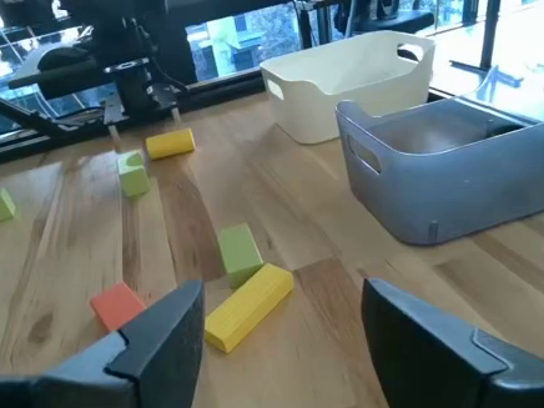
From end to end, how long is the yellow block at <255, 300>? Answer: 75 mm
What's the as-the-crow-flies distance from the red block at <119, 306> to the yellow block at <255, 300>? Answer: 101 mm
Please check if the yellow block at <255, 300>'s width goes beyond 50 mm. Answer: no
